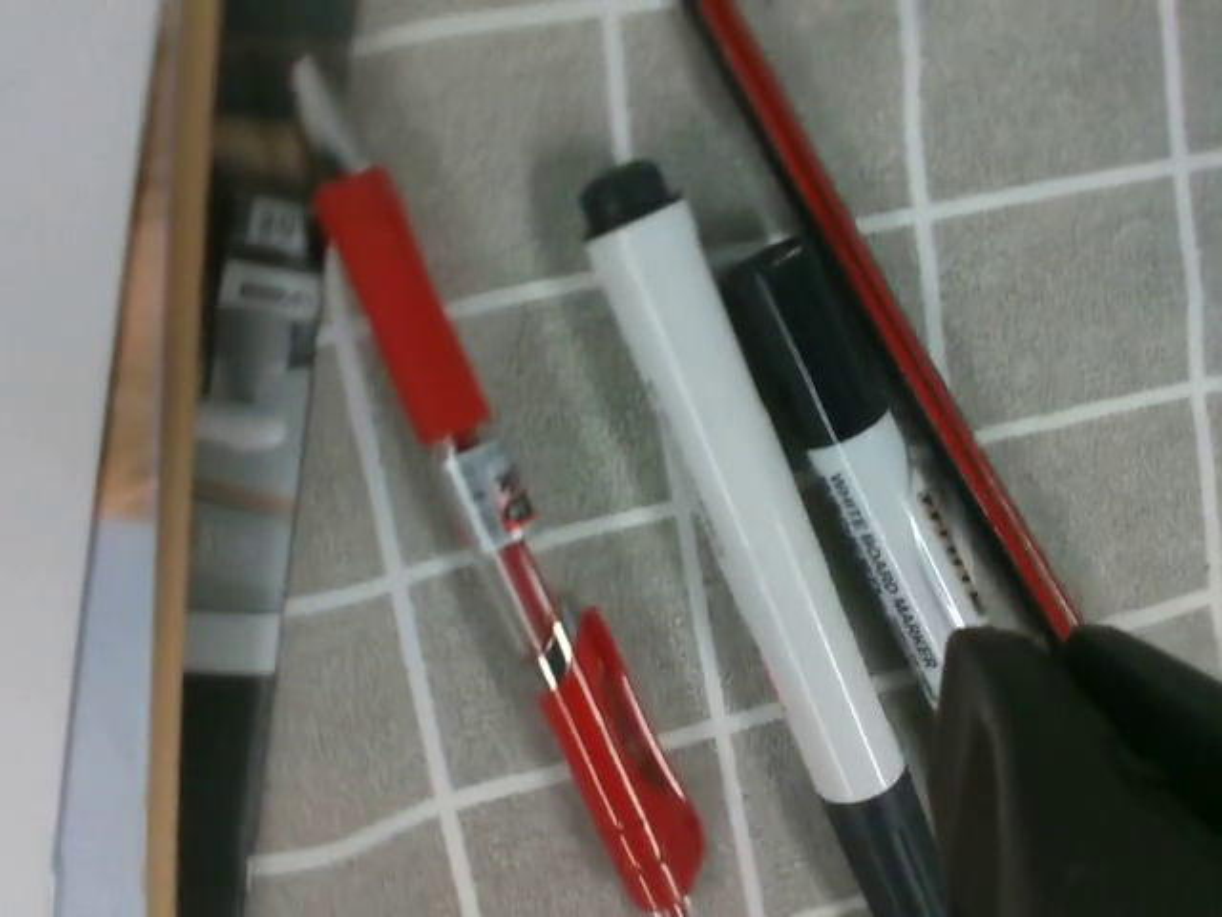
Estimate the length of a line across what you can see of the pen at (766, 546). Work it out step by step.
Real span ≈ 1.5 cm
Opposite edges: (720, 564), (811, 529)
Span in pixels = √((811 - 720)² + (564 - 529)²) = 97 px
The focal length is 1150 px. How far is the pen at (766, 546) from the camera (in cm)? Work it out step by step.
Depth = focal length · real span / span in pixels = 1150 · 1.5 / 97 = 17.8 cm
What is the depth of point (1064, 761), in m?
0.081
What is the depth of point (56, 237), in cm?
15.4
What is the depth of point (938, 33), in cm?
19.1
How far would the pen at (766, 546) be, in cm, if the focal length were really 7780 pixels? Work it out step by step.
Depth = focal length · real span / span in pixels = 7780 · 1.5 / 97 = 120.3 cm
